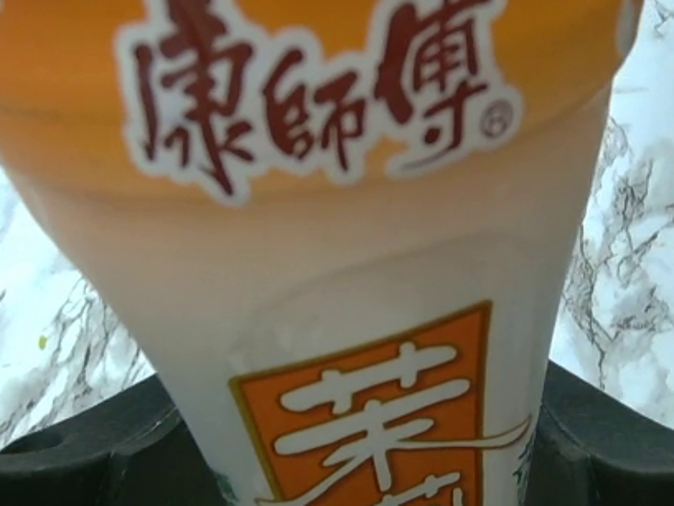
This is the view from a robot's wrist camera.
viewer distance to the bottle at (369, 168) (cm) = 5.0
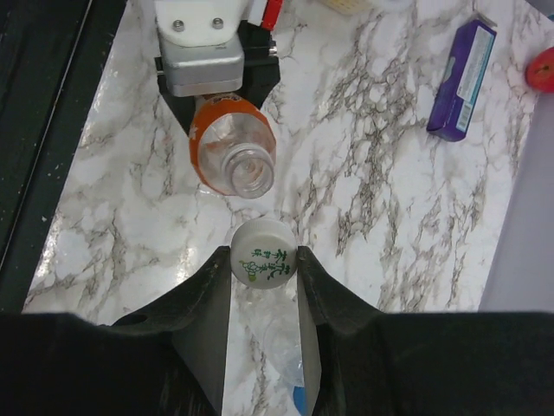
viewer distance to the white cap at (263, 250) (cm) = 13.9
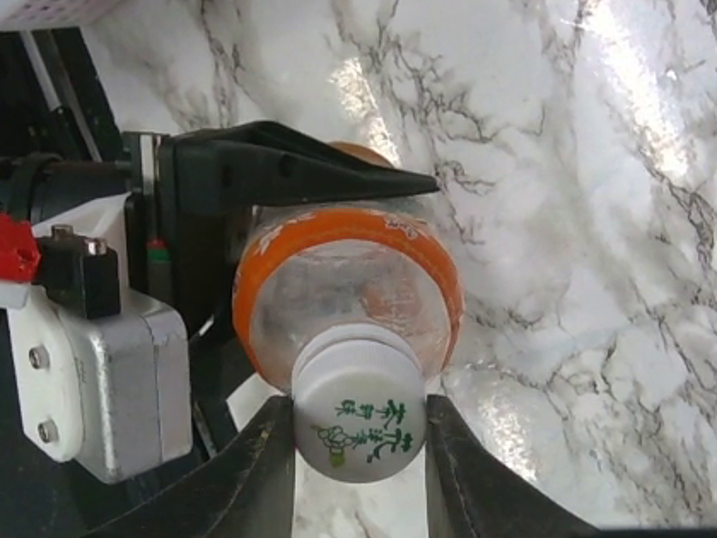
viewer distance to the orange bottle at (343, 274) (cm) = 18.3
